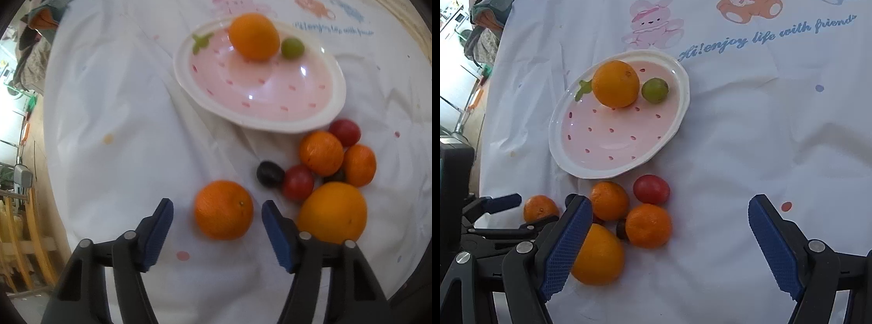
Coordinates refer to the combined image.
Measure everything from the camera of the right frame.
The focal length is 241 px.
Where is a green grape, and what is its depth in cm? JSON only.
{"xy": [655, 89], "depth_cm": 28.7}
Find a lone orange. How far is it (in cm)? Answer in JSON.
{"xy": [540, 208], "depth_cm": 23.9}
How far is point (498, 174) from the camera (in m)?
0.311
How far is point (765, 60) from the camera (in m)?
0.263
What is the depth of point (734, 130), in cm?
23.9
